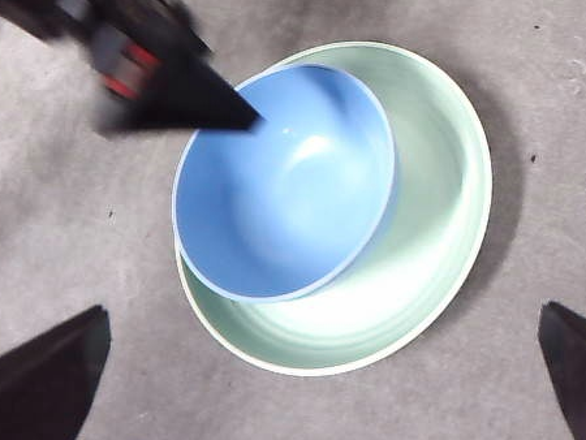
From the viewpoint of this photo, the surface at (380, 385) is 32 cm away.
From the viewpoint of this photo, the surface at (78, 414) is 11 cm away.
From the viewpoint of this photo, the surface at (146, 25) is 26 cm away.
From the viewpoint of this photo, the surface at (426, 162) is 34 cm away.
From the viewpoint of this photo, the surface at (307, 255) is 35 cm away.
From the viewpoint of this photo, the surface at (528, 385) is 28 cm away.
